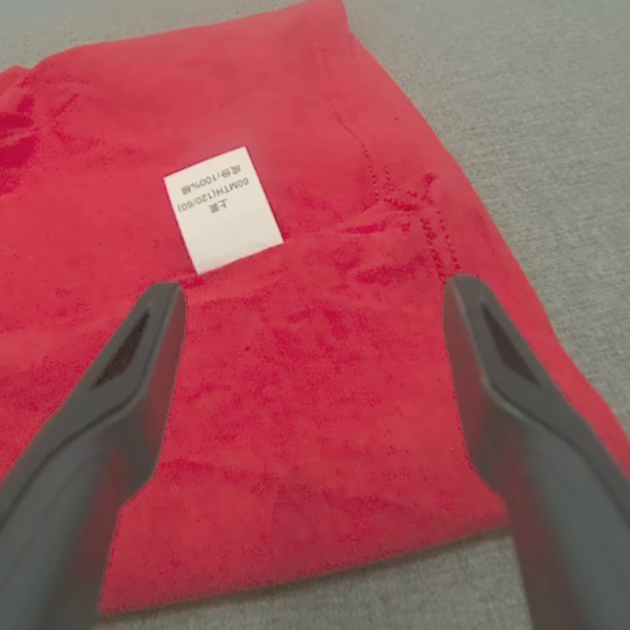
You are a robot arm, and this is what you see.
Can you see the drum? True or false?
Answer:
False.
